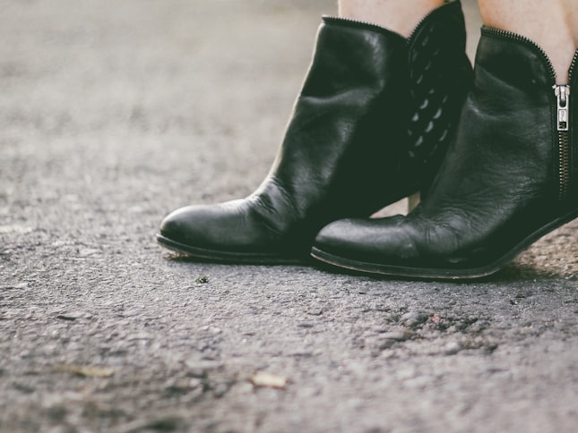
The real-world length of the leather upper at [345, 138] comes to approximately 246 mm.
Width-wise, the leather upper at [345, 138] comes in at 104 mm.
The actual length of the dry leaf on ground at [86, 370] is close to 35 mm.
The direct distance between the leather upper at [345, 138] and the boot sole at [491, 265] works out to 142 mm.
